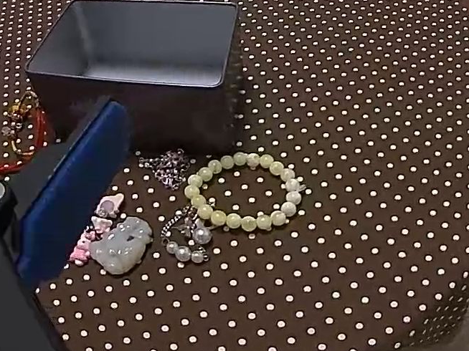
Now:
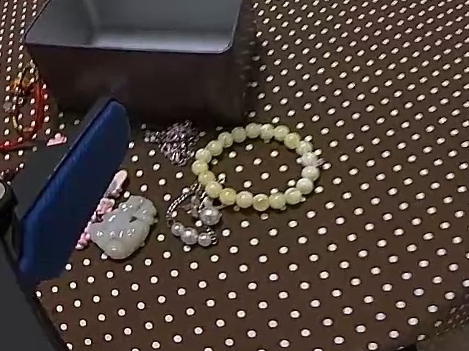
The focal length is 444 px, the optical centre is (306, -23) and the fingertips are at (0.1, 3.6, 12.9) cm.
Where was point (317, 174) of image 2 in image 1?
[300, 198]
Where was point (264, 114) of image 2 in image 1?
[251, 143]
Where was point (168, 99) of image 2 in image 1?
[160, 129]
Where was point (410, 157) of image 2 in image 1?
[385, 184]
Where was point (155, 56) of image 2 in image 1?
[148, 88]
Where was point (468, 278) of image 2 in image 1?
[440, 292]
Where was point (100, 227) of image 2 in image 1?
[99, 245]
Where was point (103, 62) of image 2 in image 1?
[98, 93]
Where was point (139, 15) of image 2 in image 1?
[133, 49]
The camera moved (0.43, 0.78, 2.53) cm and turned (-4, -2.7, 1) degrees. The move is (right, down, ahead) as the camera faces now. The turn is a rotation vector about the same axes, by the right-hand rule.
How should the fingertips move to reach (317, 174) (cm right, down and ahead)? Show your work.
Same point in image 1: (300, 198)
Lens distortion: too large to triangulate
Depth by eye ≈ 23.8 cm
Right of the camera ≈ 0.6 cm
Down from the camera ≈ 11.4 cm
Offset = (right, down, depth) − fingertips = (0.6, 11.4, 23.8) − (0.1, 3.6, 12.9) = (0.5, 7.8, 10.9) cm
Between the fingers? no
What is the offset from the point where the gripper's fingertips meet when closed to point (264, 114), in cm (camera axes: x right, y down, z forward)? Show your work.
Same point in image 1: (251, 143)
Lens distortion: too large to triangulate
Depth by eye ≈ 28.1 cm
Right of the camera ≈ -2.7 cm
Down from the camera ≈ 9.0 cm
Offset = (right, down, depth) − fingertips = (-2.7, 9.0, 28.1) − (0.1, 3.6, 12.9) = (-2.8, 5.4, 15.2) cm
Between the fingers? no
